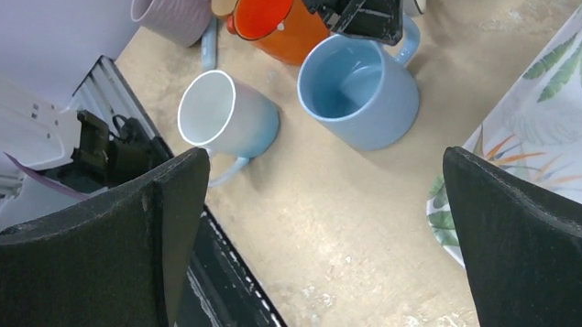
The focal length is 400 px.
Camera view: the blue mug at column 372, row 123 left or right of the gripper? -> right
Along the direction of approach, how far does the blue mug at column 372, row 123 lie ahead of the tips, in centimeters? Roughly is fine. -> 14 cm
